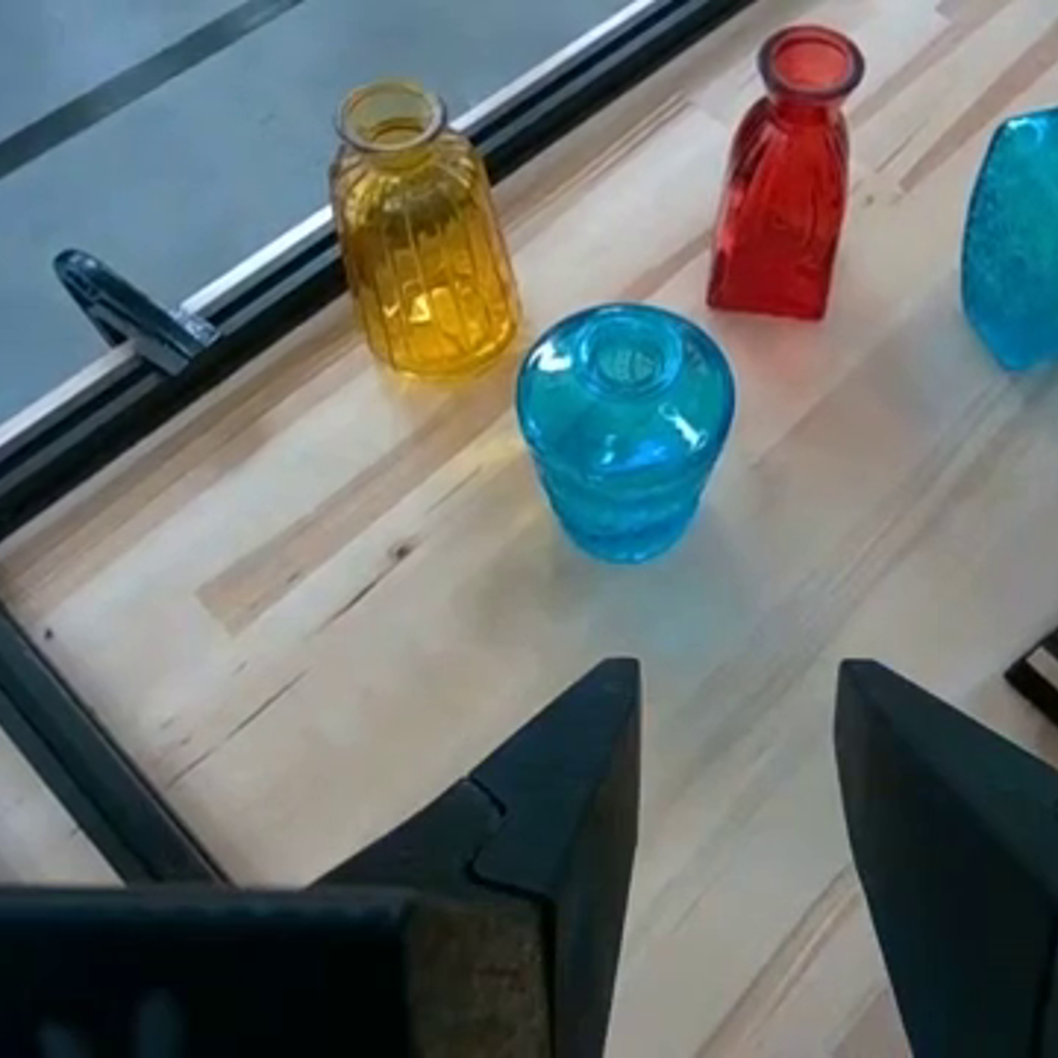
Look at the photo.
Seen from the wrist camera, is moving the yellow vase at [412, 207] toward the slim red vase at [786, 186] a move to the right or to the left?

Right

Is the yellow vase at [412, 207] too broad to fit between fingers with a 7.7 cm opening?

No

